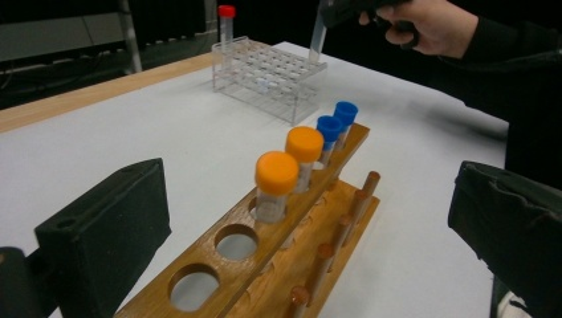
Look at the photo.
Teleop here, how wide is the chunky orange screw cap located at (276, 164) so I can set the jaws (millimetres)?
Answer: around 20 millimetres
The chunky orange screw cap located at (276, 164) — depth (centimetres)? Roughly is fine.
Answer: around 14 centimetres
